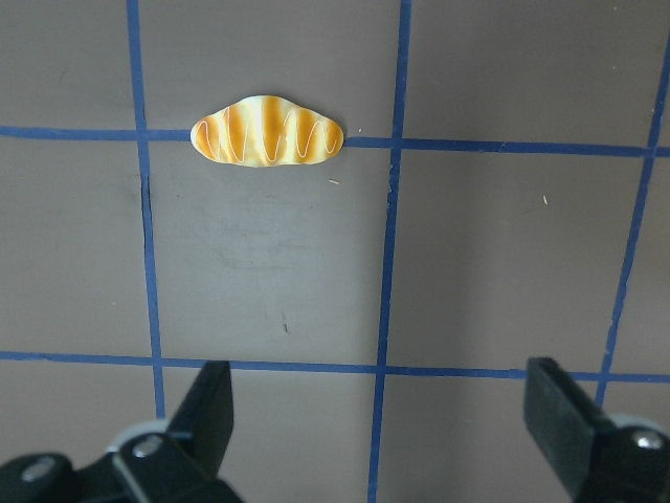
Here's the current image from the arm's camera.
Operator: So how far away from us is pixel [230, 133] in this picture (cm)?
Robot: 42.2
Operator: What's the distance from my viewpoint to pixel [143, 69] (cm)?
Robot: 44.0
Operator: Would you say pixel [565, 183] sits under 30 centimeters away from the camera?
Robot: No.
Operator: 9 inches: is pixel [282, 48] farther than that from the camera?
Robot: Yes.
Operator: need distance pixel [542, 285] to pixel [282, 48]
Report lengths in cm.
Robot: 33.7
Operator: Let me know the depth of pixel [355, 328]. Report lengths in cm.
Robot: 50.8
